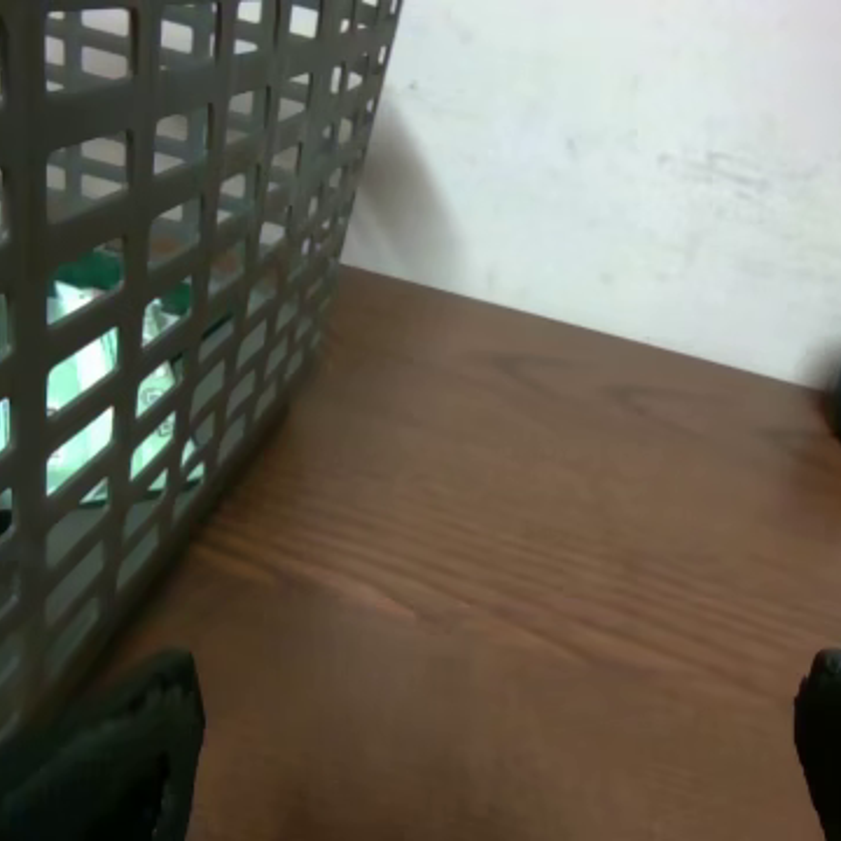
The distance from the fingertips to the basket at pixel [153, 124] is 13.6 centimetres.
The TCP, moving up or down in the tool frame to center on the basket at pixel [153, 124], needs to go 5.8 centimetres up.
